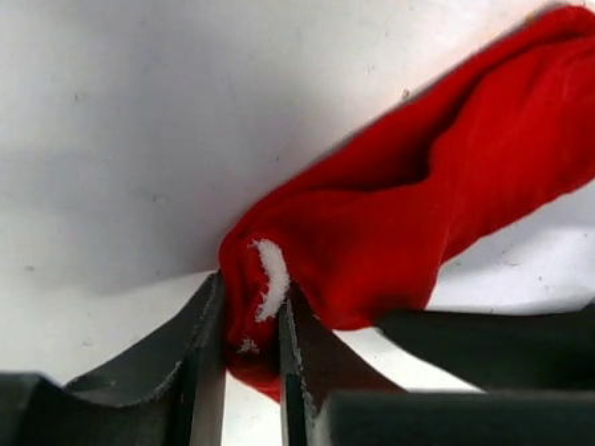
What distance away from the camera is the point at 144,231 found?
13.7 cm

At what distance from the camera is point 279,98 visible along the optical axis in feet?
0.43

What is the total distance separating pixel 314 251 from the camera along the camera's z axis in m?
0.15

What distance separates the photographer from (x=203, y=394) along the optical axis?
3.62 inches

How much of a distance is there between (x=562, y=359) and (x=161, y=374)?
5.23 inches

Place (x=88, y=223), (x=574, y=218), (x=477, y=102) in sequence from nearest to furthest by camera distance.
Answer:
1. (x=88, y=223)
2. (x=477, y=102)
3. (x=574, y=218)

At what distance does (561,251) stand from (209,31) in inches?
9.11

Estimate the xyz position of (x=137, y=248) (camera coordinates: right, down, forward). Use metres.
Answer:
(-0.044, 0.007, 0.140)

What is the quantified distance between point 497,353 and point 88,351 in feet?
0.43

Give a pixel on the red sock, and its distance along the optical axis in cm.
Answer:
(452,169), 15.5 cm

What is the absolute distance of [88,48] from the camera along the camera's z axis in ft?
0.33

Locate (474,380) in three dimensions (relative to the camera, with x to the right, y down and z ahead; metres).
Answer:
(0.063, 0.056, 0.186)

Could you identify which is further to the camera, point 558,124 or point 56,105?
point 558,124

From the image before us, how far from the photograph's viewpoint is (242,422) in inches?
9.14

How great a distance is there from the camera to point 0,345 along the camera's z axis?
13.9 cm

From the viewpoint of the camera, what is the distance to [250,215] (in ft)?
0.49

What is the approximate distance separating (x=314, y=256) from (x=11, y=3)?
0.323 feet
